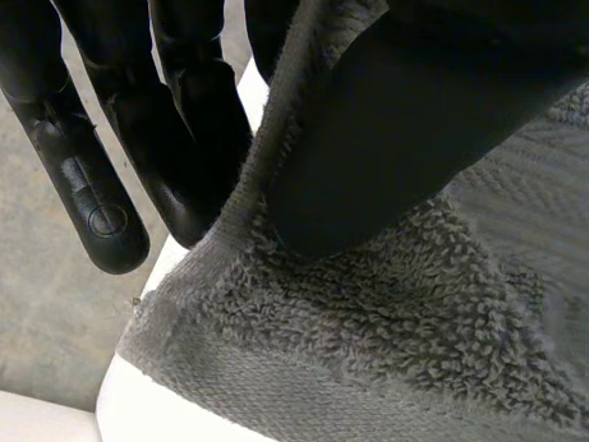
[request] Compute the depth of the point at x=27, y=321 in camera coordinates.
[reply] 66.4 cm
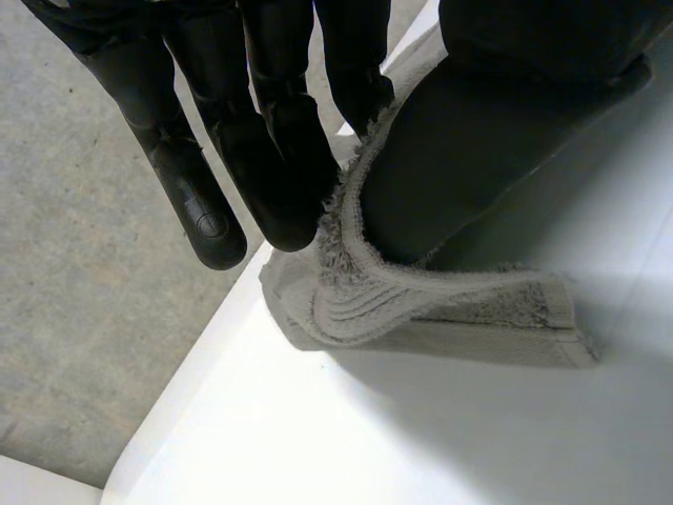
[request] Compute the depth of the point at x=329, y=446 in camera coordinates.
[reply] 21.4 cm
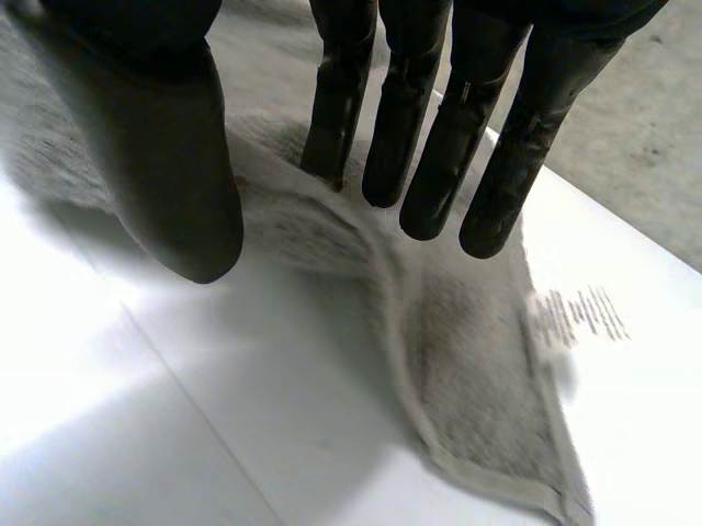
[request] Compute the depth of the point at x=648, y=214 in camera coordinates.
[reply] 49.9 cm
